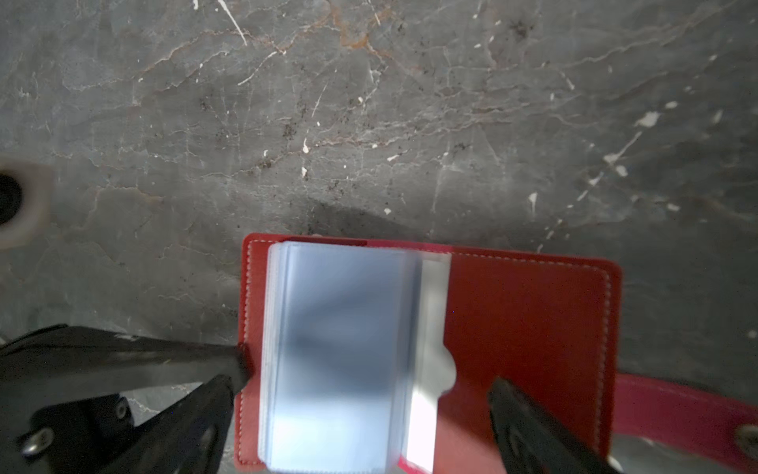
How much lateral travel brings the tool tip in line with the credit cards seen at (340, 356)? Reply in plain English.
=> It's 0.8cm to the left.
